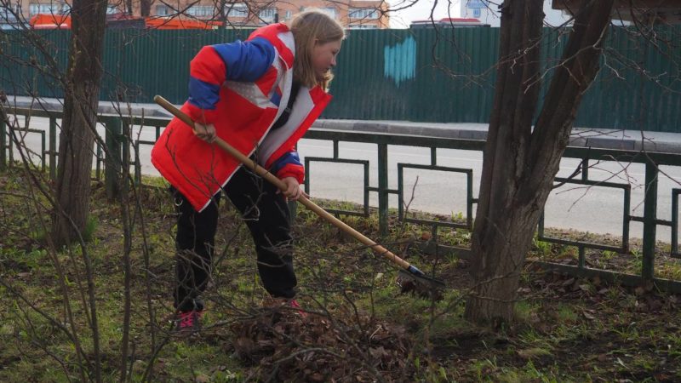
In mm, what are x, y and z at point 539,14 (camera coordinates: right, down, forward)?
(869, -776, 3781)

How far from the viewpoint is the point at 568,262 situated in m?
4.98

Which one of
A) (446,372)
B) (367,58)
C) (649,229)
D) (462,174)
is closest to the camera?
(446,372)

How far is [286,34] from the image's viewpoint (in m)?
3.76

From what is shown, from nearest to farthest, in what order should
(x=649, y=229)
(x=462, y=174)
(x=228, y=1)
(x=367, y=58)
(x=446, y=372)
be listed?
(x=446, y=372)
(x=649, y=229)
(x=228, y=1)
(x=462, y=174)
(x=367, y=58)

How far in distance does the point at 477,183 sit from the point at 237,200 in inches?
243

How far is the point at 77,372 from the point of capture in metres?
3.52

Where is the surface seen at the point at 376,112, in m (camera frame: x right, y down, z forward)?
(0.84, -1.82, 19.98)

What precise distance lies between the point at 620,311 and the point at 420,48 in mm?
15492

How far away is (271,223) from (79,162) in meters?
2.28

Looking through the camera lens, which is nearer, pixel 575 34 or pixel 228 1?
pixel 575 34

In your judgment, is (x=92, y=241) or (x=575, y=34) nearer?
(x=575, y=34)

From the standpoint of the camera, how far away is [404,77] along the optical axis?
1950cm

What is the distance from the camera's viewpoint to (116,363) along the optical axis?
356 centimetres

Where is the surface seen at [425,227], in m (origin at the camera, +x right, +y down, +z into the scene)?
(0.57, 0.24, 5.84)

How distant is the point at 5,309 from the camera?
4.31 metres

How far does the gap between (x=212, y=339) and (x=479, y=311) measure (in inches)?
47.9

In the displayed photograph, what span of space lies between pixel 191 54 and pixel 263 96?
19472 millimetres

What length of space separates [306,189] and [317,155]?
673 centimetres

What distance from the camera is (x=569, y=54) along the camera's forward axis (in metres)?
3.66

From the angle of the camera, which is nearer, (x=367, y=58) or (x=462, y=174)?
(x=462, y=174)

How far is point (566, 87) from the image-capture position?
3654mm

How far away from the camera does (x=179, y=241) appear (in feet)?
13.0
